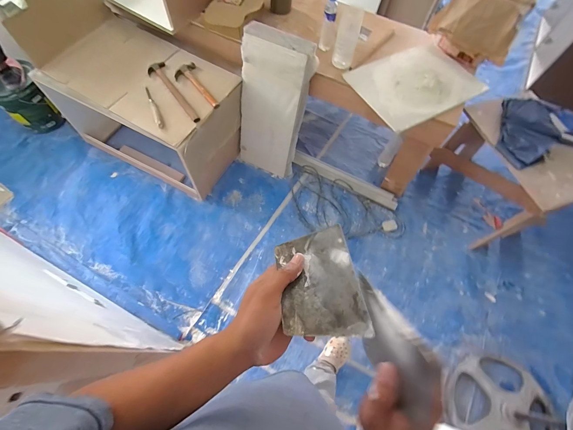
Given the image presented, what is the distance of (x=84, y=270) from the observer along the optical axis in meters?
1.482

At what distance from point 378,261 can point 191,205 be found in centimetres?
112.7

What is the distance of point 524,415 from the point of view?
121.6cm

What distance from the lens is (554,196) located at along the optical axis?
116.1 centimetres

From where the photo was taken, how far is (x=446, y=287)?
1535 millimetres

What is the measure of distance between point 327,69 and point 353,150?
68.8 cm

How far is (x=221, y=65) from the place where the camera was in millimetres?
1519

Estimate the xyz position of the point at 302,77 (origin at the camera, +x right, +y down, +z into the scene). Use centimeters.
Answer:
(7.2, -62.9, 129.2)

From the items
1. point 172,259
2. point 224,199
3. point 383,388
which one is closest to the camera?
point 383,388

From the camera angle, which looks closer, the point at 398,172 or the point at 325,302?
the point at 325,302

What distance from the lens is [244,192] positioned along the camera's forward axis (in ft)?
5.740

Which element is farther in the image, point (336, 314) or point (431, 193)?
point (431, 193)

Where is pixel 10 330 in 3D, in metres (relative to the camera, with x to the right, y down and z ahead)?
(-0.378, 0.158, 0.388)

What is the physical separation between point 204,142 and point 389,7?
6.088ft

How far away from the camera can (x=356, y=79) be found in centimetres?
129.6

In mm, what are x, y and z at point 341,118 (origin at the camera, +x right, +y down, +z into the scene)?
(396, -693, 2036)

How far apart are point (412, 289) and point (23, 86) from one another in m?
2.582

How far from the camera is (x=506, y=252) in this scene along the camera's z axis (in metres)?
1.627

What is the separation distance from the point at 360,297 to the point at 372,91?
3.975 feet

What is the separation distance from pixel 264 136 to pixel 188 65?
523 millimetres

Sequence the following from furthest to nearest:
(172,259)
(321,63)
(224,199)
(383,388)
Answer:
(224,199)
(172,259)
(321,63)
(383,388)

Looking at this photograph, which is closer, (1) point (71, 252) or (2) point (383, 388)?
(2) point (383, 388)

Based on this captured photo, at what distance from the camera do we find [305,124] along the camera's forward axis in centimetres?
197.9
